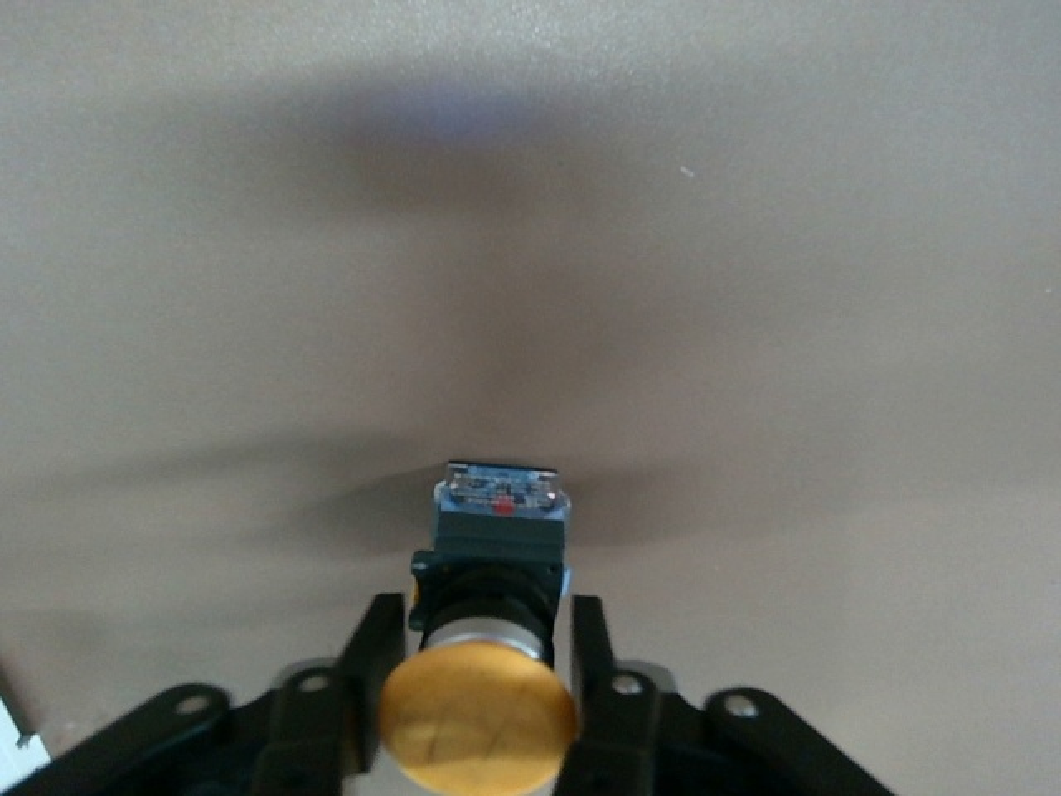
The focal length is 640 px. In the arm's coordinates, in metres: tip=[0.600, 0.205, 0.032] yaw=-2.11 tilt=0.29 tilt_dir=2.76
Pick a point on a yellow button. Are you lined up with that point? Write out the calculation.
Yellow button: at (481, 655)
Going straight down, the gripper lands at: (492, 549)
Gap right in the image ≈ -0.002 m
Gap up in the image ≈ 0.028 m (measured parallel to the ground, though from here the point appears below the landing spot)
Image right, in the arm's axes = (cos(yaw), sin(yaw)) = (cos(-2.11), sin(-2.11)) = (-0.513, -0.858)
Image up, in the arm's axes = (-sin(yaw), cos(yaw)) = (0.858, -0.513)
Move = gap right × image right + gap up × image up = -0.002 × (-0.513, -0.858) + 0.028 × (0.858, -0.513) = (0.025, -0.013) m
New position = tip + move = (0.600, 0.205) + (0.025, -0.013) = (0.625, 0.192) m
Distance to move = √(0.025² + (-0.013)²) = 0.028 m
Lined up (within 0.02 m)? 0.028 ≥ 0.02, so no
